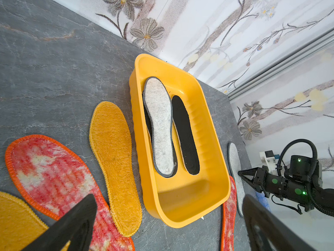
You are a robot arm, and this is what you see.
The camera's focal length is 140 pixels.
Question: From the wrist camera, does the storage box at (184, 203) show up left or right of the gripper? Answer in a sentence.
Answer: In the photo, the storage box at (184, 203) is found to the right of the gripper.

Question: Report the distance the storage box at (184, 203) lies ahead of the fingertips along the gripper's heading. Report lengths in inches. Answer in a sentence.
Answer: To be level with the storage box at (184, 203), the gripper must still advance 5.9 in.

